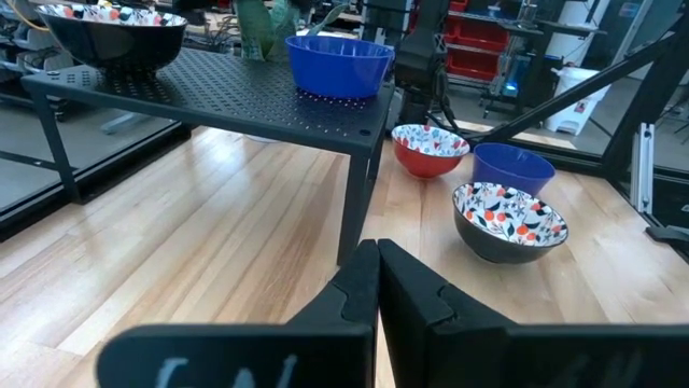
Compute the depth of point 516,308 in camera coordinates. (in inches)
13.0 inches.

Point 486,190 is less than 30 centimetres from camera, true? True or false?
False.

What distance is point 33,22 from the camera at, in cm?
217.7 centimetres.

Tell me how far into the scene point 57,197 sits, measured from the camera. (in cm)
37.0 centimetres.

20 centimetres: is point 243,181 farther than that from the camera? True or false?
True.

